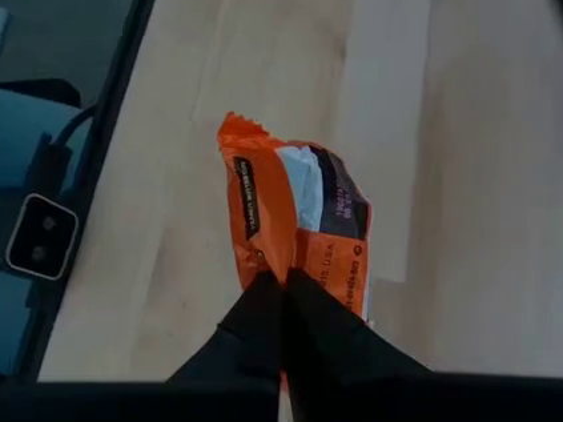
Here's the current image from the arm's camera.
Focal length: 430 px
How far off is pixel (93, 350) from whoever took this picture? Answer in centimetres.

23.9 centimetres

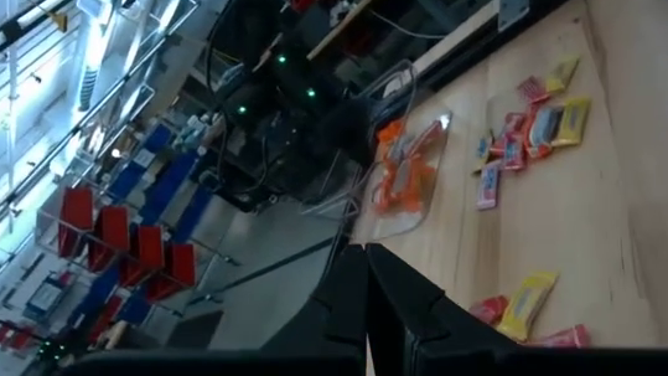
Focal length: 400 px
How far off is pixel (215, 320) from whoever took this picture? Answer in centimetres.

357.7 centimetres

